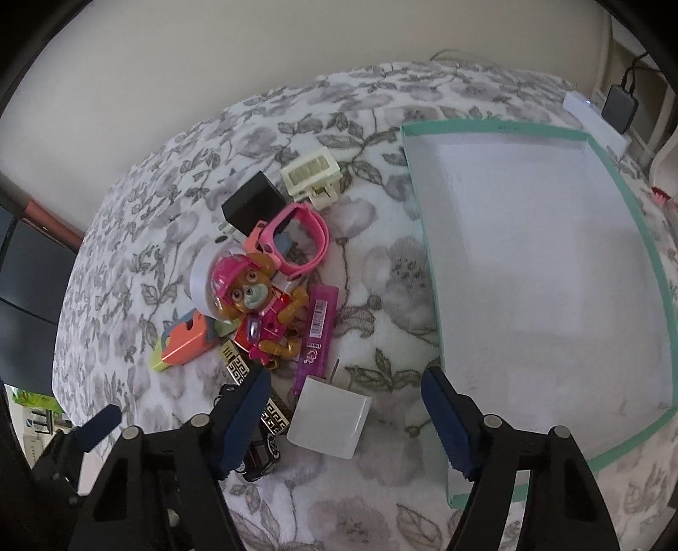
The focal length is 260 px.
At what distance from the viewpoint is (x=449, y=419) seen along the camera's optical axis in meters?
0.081

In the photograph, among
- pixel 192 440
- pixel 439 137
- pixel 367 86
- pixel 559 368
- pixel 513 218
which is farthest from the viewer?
pixel 367 86

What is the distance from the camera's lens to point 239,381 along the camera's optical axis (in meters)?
0.171

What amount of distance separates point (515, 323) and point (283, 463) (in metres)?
0.194

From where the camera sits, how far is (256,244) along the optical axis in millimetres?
208

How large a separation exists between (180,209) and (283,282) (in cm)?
23.8

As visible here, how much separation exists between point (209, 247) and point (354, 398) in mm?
139

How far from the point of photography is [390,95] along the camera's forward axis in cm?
26.3

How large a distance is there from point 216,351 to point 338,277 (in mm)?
125

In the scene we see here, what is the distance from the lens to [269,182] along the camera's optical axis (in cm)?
20.7

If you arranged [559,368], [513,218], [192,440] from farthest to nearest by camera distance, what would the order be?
[513,218] > [559,368] > [192,440]

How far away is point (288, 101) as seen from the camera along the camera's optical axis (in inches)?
12.79

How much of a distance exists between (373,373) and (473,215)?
0.472 ft

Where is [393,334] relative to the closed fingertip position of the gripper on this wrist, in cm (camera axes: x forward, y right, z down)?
(4.5, 3.3, -1.3)

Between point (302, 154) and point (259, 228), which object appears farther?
point (302, 154)

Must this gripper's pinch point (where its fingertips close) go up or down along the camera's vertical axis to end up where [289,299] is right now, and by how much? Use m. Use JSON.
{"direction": "up", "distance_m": 0.036}

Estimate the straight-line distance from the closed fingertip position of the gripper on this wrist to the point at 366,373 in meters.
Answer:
0.046

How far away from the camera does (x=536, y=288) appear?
151 millimetres

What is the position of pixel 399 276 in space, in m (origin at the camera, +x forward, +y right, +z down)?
(0.186, 0.040, -0.016)

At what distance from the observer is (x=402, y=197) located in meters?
0.208

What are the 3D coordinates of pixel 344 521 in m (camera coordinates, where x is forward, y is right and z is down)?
(0.136, 0.000, 0.159)

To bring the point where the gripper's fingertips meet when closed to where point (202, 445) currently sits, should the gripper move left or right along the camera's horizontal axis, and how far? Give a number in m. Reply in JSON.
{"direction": "left", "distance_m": 0.046}

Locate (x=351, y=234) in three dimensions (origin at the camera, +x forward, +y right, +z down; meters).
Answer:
(0.209, 0.006, -0.053)

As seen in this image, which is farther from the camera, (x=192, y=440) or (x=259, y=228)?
(x=259, y=228)

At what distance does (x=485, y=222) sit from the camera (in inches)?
6.99

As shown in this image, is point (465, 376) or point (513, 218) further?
point (513, 218)

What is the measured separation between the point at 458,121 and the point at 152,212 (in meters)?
0.455
